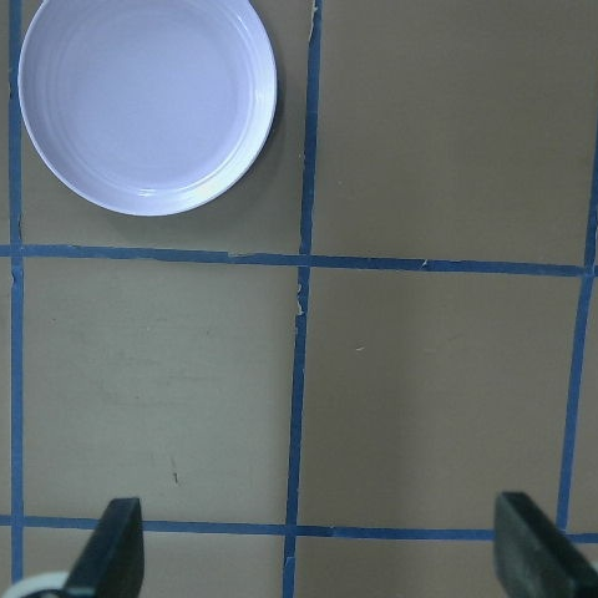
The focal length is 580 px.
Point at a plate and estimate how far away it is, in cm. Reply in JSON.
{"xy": [148, 96], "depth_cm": 47.2}
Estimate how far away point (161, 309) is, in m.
0.494
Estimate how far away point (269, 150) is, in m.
0.480
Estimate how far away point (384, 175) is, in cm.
48.3
